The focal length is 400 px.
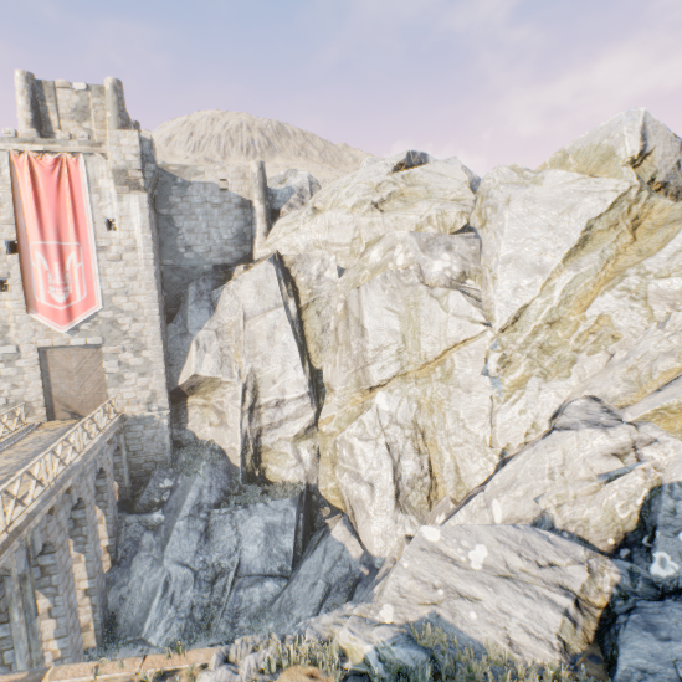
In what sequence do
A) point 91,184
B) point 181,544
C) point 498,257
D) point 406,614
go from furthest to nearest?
point 91,184, point 181,544, point 498,257, point 406,614

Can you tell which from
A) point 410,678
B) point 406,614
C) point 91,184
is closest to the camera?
point 410,678

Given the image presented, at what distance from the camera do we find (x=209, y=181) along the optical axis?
2464 centimetres

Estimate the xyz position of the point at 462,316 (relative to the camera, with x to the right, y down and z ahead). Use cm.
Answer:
(487, -98, 1616)

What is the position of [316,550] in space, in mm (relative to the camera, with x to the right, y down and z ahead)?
(-1079, 9022, 16849)

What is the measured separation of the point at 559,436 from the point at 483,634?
6.24m

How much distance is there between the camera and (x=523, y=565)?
736 centimetres

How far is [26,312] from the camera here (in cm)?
1959

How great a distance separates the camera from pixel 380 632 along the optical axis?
6229 mm

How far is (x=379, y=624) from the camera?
647cm

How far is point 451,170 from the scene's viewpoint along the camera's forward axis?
2451cm

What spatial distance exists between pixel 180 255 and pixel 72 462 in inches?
556

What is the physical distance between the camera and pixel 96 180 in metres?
20.3

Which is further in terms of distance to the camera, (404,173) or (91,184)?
(404,173)

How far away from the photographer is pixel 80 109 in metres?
24.3

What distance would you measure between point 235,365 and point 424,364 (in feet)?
35.9

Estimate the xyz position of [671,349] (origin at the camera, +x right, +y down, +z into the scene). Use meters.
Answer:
(9.10, 0.25, 11.27)

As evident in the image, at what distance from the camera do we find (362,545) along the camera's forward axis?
1613cm

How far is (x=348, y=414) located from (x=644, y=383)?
452 inches

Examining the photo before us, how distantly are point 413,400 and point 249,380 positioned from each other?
967 cm

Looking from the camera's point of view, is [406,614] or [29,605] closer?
[406,614]

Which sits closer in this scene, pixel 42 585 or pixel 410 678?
pixel 410 678

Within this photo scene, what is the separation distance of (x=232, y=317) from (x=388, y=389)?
36.0 feet
